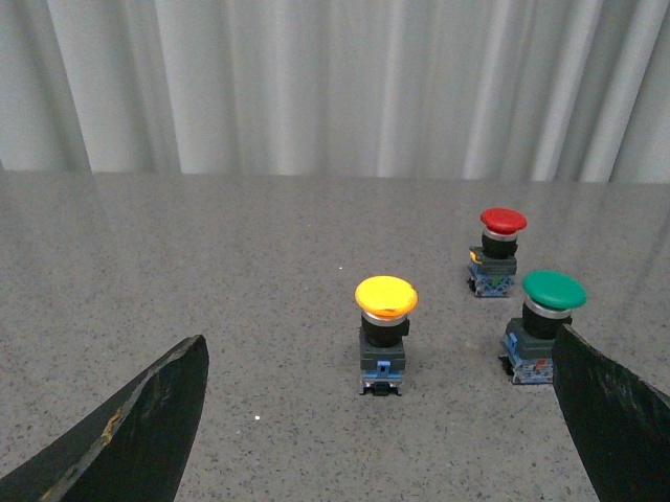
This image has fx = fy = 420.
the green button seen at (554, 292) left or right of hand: right
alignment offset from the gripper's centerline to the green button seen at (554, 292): right by 13.3 centimetres, then down by 8.4 centimetres
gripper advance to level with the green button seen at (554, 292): 14.3 centimetres
